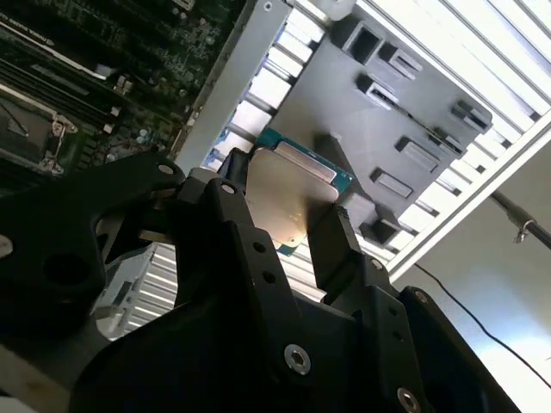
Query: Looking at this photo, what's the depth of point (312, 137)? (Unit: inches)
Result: The depth is 15.4 inches.
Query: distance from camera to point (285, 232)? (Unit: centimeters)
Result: Close to 15.6 centimeters.
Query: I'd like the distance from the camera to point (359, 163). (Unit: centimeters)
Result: Somewhere near 41.1 centimeters.
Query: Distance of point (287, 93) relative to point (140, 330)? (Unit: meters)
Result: ~0.338 meters
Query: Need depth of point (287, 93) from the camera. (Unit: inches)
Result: 14.4 inches or so.
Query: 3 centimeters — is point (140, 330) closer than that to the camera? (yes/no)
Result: no
